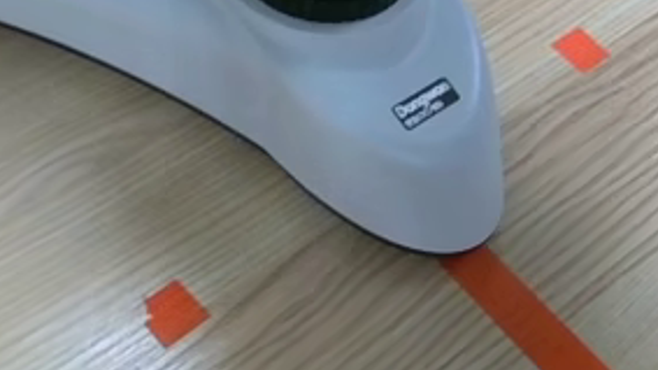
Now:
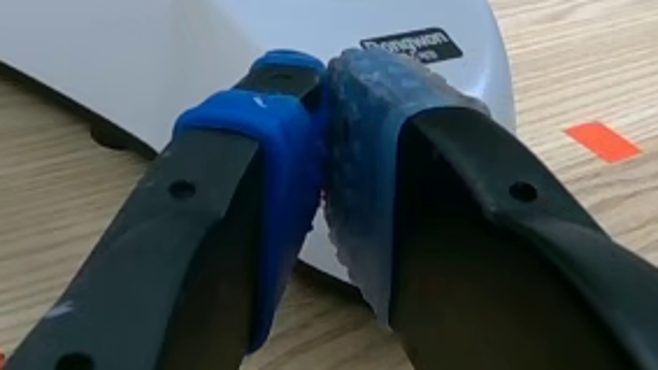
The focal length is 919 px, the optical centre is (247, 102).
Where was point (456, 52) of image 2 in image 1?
[455, 97]
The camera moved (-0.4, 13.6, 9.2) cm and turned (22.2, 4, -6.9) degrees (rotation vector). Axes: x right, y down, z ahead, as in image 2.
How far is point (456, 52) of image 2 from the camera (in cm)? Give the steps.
Match in image 1: (455, 97)
Lens distortion: small
Without the rotation = (455, 97) rotated by (-22.2, -4, 6.9) degrees = (378, 492)
Disparity in y = 492 - 52 = 440 px
Pixels from centre = 492 - 102 = 390 px
Depth = (focal length * move down - pixels from centre * move ahead) / disparity = (919 * 13.6 - 390 * 9.2) / 440 = (12498.4 - 3588) / 440 = 8910.4 / 440 = 20.3 cm
